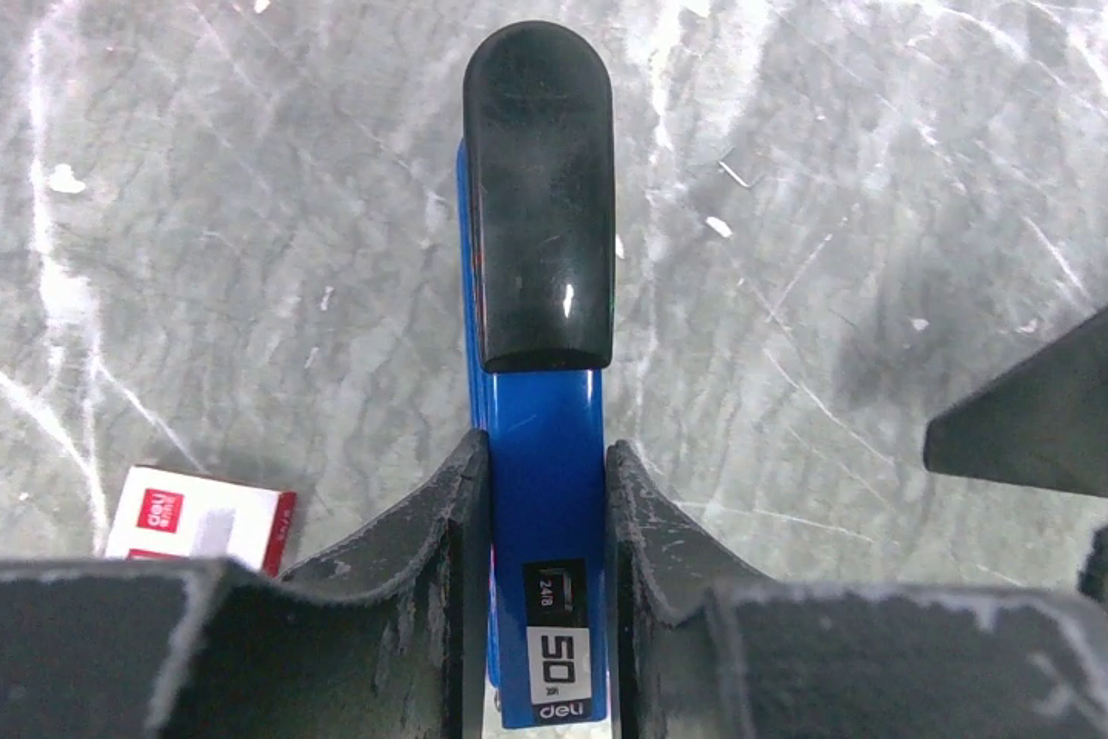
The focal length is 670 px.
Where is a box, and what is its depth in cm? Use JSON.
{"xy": [185, 514], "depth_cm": 16.6}
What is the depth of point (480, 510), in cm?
10.9
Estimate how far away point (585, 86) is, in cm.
11.9
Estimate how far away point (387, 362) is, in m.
0.186
